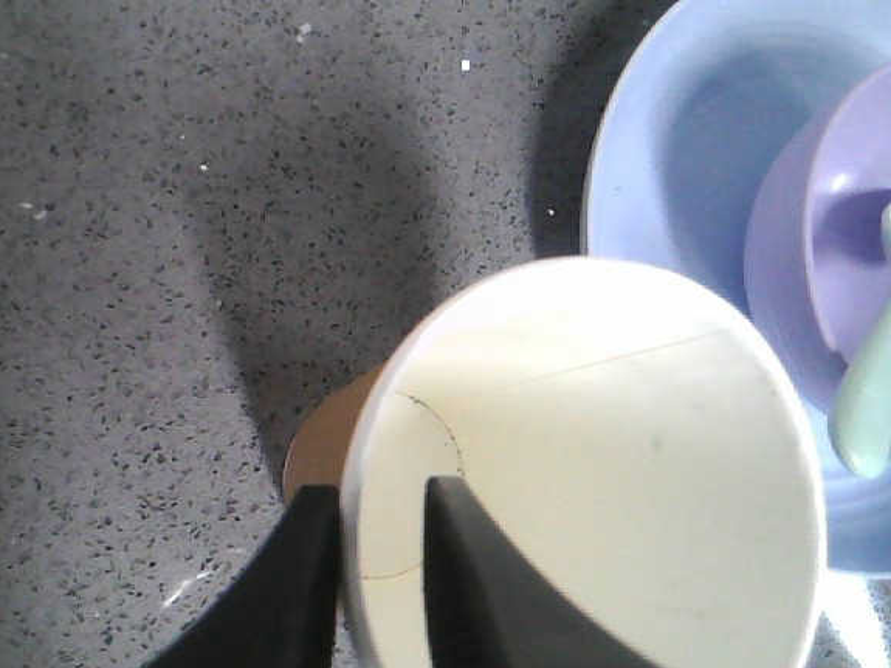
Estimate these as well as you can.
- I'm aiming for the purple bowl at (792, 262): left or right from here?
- right
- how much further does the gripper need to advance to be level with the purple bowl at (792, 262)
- roughly 4.8 inches
